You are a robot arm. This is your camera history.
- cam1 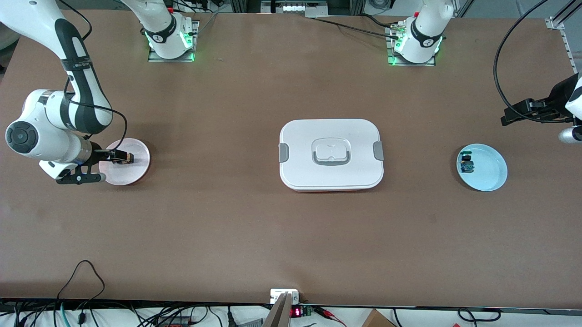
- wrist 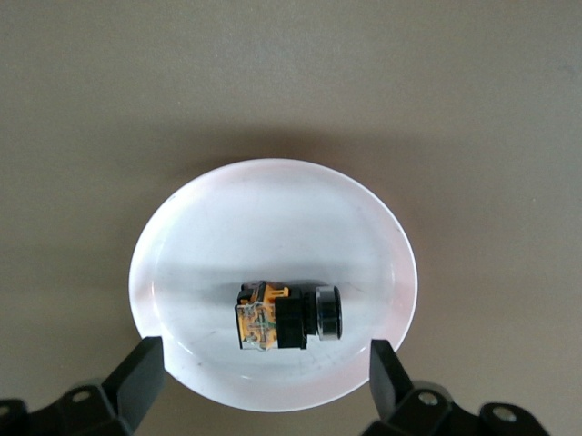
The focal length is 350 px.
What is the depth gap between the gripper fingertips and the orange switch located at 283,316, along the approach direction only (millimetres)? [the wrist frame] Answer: About 54 mm.
